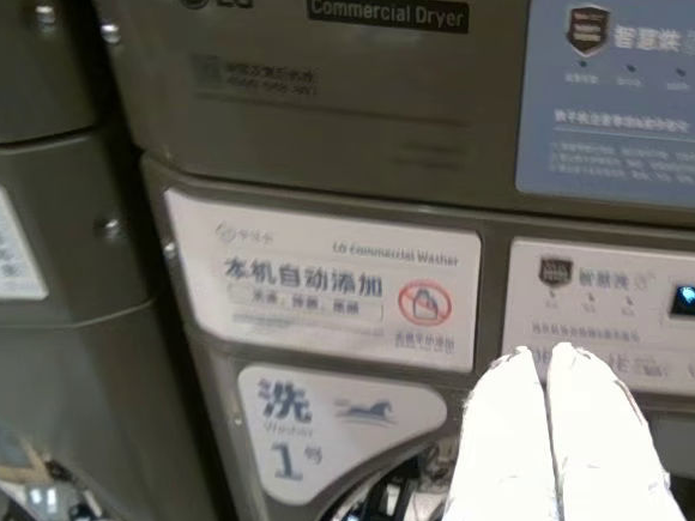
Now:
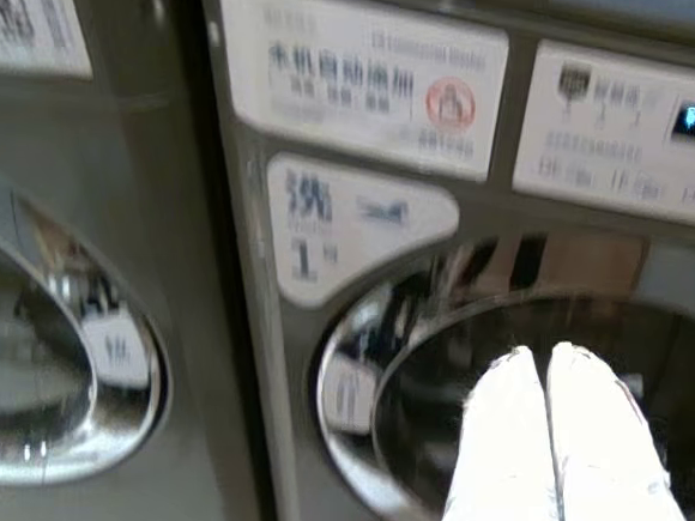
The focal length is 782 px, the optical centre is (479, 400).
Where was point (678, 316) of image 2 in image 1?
[694, 481]
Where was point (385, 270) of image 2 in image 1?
[373, 463]
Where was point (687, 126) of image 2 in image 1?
[685, 304]
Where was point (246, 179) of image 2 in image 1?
[219, 387]
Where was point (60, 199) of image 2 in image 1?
[28, 418]
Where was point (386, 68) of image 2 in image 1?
[352, 274]
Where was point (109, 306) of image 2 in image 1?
[93, 517]
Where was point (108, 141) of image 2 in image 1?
[72, 360]
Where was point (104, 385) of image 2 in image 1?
out of view
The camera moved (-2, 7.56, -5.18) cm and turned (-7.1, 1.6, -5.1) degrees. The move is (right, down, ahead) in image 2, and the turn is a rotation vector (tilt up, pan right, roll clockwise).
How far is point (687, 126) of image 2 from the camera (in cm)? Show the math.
Same point in image 1: (685, 304)
Lens distortion: small
Without the rotation = (685, 304) rotated by (7.1, -1.6, 5.1) degrees = (678, 223)
Disparity in y = 223 − 126 = 97 px
Pixels from centre = 223 − 400 = -177 px
Depth = (focal length × move down − pixels from centre × move ahead) / disparity = (782 × 7.56 − (-177) × (-5.18)) / 97 = (5911.92 − 916.86) / 97 = 4995.06 / 97 = 51.5 cm
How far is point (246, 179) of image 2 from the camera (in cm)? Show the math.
Same point in image 1: (219, 387)
Lens distortion: small
Without the rotation = (219, 387) rotated by (7.1, -1.6, 5.1) degrees = (198, 264)
Disparity in y = 264 − 179 = 85 px
Pixels from centre = 264 − 400 = -136 px
Depth = (focal length × move down − pixels from centre × move ahead) / disparity = (782 × 7.56 − (-136) × (-5.18)) / 85 = (5911.92 − 704.48) / 85 = 5207.44 / 85 = 61.3 cm
